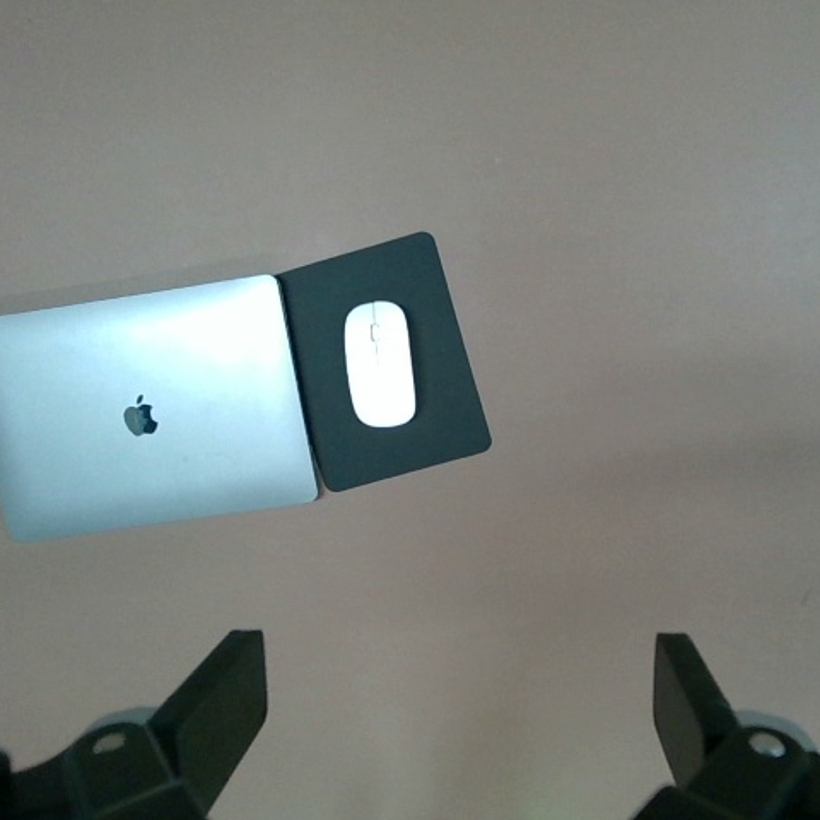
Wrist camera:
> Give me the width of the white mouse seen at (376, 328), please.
56mm
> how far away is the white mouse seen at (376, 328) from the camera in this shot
587mm
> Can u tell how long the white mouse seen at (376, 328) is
110mm
